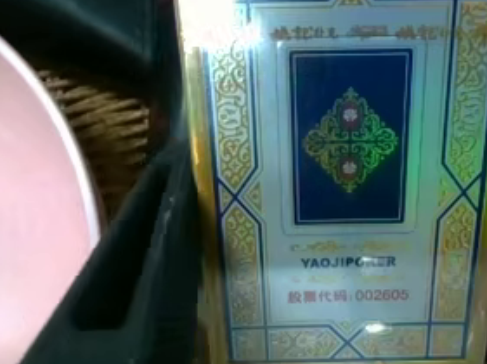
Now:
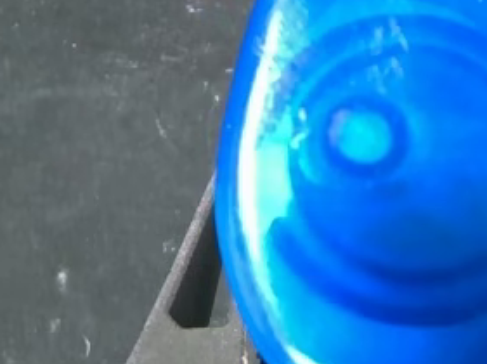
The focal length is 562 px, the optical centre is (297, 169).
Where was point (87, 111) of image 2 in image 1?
out of view
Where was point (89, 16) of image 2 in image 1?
out of view
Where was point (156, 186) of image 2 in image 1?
out of view
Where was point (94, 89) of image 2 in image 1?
out of view
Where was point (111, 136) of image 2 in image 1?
out of view
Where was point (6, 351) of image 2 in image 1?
out of view
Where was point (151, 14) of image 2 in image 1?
out of view
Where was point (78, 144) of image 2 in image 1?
out of view
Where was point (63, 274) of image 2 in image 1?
out of view
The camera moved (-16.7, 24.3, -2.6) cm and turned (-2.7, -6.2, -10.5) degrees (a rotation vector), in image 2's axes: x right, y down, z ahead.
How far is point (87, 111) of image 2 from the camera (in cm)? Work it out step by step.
In image 1: out of view, so can't triangulate
Depth by eye ~ 21.4 cm
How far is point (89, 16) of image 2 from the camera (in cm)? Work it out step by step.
In image 1: out of view, so can't triangulate
Depth by eye ~ 21.9 cm
